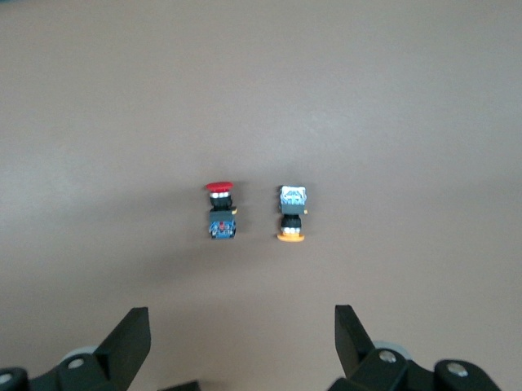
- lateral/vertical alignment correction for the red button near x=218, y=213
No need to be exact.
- 2 in left and 0 in up
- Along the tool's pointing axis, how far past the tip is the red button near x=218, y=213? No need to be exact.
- 11 in
